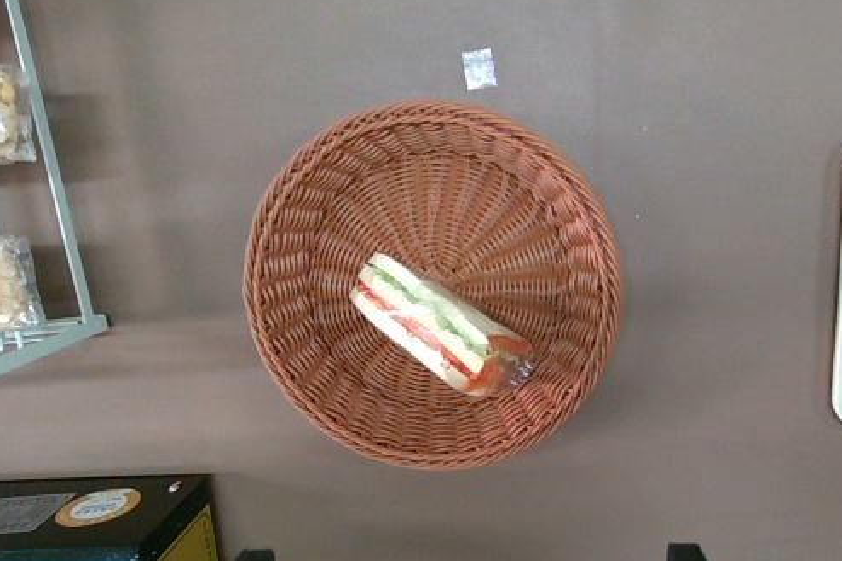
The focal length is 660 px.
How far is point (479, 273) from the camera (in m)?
0.555
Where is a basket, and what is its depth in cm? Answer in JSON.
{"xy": [449, 188], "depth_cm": 54.1}
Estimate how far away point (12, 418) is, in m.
0.599
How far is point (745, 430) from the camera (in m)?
0.601
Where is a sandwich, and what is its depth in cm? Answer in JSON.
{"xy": [464, 347], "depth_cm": 46.4}
